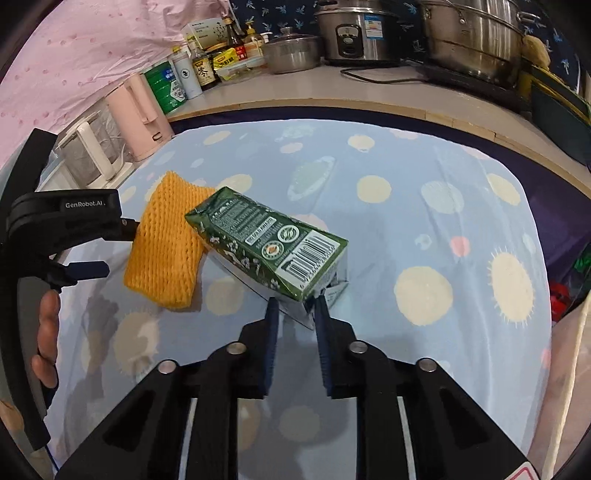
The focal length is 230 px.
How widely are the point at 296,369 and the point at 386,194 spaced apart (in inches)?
6.51

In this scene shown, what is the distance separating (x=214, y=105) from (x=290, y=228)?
1.677ft

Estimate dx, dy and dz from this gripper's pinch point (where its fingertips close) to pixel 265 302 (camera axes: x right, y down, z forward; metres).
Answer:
(-0.024, 0.003, 0.032)

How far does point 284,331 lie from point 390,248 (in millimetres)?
100

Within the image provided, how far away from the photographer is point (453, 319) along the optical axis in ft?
0.41

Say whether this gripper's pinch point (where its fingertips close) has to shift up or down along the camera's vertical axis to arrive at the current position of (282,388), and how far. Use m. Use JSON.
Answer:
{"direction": "down", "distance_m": 0.051}

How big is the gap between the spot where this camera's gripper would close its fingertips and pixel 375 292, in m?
0.06

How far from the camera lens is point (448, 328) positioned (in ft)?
0.40

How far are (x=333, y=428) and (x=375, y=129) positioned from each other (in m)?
0.33

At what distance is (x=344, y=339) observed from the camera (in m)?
0.08

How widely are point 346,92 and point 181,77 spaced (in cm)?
60.7

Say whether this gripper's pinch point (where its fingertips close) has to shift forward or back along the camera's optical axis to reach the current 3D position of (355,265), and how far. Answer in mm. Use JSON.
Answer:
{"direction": "forward", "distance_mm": 36}

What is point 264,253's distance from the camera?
0.388ft

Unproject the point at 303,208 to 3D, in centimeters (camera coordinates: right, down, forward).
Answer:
(0.6, -3.7, 20.8)

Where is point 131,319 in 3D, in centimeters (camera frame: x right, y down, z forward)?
(-15.7, 6.8, 16.8)

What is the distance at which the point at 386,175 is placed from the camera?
21.2 cm

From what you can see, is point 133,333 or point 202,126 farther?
point 202,126

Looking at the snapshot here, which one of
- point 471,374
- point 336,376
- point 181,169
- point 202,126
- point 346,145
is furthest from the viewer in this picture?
point 202,126

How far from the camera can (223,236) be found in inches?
5.23

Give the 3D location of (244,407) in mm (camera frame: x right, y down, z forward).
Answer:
(-33, 101, 117)

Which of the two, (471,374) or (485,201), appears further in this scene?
(485,201)

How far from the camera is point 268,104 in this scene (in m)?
0.37

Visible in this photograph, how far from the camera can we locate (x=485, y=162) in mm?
212

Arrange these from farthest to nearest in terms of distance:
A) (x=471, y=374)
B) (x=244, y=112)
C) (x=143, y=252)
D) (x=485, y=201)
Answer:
1. (x=244, y=112)
2. (x=485, y=201)
3. (x=143, y=252)
4. (x=471, y=374)

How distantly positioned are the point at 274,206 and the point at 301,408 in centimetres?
17.3

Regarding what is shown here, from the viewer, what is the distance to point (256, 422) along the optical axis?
0.362 feet

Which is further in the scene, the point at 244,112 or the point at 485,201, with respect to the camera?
the point at 244,112
